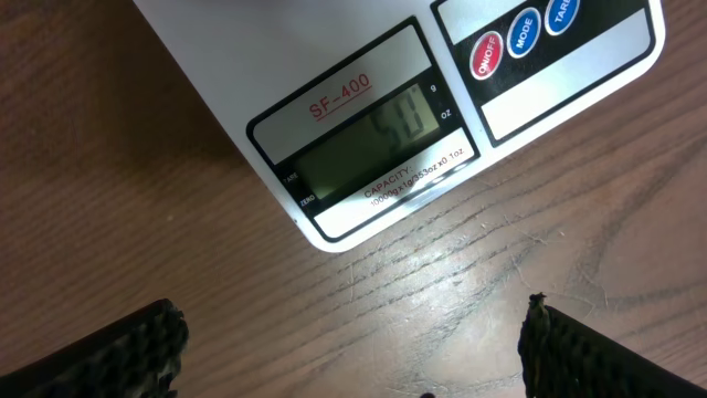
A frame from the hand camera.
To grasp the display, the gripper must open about 2.0 cm.
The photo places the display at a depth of 13.0 cm.
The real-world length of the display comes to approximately 5.2 cm.
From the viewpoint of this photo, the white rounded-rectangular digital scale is 12.4 cm away.
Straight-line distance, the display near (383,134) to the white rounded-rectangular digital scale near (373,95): 1.4 cm.
